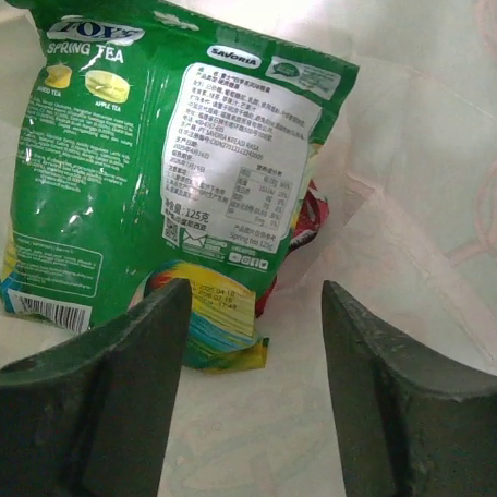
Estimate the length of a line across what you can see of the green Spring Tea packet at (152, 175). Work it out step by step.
Actual size ≈ 12.3 cm
Endpoints: (20, 132), (295, 221)
Size in pixels = √((295 − 20)² + (221 − 132)²) = 289 px
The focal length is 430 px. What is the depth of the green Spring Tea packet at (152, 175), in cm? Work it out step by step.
Distance from the camera = focal length × actual size ÷ size in pixels = 430 × 12.3 ÷ 289 = 18.3 cm
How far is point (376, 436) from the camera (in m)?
0.079
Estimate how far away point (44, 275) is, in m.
0.182
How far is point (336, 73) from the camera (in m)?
0.177
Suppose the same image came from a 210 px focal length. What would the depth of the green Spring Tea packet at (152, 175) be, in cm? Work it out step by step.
Distance from the camera = focal length × actual size ÷ size in pixels = 210 × 12.3 ÷ 289 = 8.9 cm
